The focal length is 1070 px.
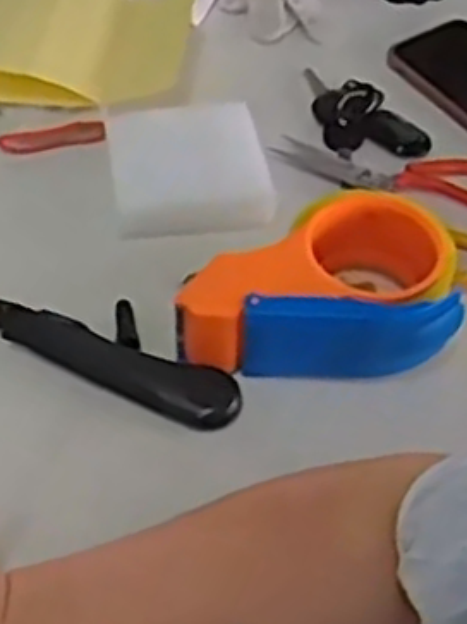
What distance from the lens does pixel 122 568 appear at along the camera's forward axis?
484mm

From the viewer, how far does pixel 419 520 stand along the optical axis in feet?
1.485

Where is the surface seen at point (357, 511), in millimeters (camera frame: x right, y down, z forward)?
(57, 92, 498)

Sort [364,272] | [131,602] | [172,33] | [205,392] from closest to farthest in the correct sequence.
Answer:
[131,602]
[205,392]
[364,272]
[172,33]

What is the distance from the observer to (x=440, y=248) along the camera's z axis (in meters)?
0.644

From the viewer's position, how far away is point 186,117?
2.371 ft

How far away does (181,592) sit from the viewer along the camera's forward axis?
1.593 ft

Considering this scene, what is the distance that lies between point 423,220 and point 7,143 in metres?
0.286

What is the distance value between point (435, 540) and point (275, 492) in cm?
9.1

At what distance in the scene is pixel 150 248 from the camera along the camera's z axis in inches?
26.39

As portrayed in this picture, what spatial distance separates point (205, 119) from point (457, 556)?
1.280 ft

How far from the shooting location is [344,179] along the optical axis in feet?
2.389

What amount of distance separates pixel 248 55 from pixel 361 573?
442mm

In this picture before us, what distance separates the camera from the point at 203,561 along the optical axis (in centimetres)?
49.0

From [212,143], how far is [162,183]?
5.0 centimetres

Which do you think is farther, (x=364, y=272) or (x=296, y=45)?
(x=296, y=45)

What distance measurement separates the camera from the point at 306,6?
0.840 meters

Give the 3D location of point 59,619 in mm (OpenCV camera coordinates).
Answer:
(-78, 138, 473)

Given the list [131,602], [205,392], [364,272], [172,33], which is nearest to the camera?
[131,602]

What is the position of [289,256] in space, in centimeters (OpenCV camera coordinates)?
(3.0, -3.0, 59.7)

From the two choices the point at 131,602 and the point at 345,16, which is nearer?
the point at 131,602

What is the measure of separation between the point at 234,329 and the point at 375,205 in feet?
0.389

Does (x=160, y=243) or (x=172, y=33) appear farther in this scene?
(x=172, y=33)
